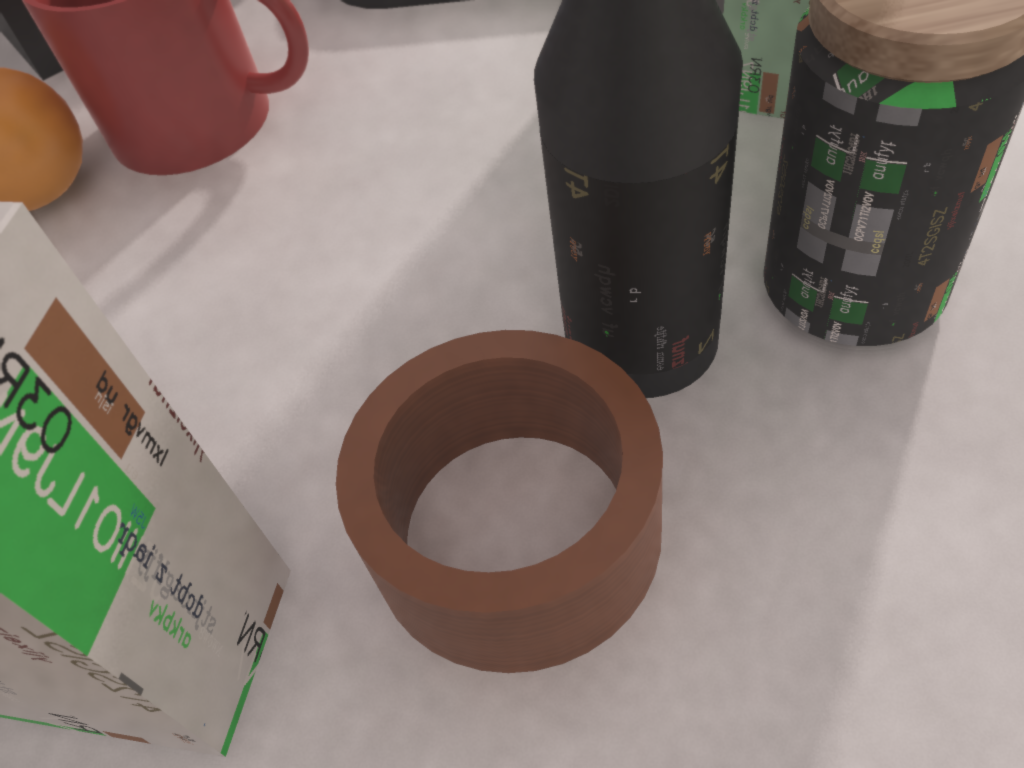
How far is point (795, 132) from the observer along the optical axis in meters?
0.293

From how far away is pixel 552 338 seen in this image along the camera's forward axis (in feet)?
0.996

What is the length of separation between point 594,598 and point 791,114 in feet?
0.538

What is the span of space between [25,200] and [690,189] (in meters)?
0.325

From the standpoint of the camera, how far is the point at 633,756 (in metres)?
0.268

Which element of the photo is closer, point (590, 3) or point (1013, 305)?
point (590, 3)

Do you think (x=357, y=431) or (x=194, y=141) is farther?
(x=194, y=141)

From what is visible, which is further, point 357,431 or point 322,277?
point 322,277

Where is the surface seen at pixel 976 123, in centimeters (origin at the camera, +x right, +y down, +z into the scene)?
(13.1, -7.3, 26.0)

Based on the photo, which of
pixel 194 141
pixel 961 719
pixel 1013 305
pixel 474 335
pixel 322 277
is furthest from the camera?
pixel 194 141

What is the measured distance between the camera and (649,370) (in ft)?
1.080

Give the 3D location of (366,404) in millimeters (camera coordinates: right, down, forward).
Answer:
(-47, 7, 297)

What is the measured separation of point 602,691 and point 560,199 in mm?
151

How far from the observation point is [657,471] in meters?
0.269

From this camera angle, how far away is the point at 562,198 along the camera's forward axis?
0.281 metres

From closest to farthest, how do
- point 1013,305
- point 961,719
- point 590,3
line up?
point 590,3 → point 961,719 → point 1013,305

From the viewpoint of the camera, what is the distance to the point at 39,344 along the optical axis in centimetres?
19.0

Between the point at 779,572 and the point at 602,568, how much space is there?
0.076 m

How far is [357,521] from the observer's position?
0.890 feet

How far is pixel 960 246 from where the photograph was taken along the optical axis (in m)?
0.307

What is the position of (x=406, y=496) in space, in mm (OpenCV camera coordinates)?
(-36, 39, 318)

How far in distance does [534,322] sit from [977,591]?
184 mm

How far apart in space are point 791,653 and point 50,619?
0.205 meters
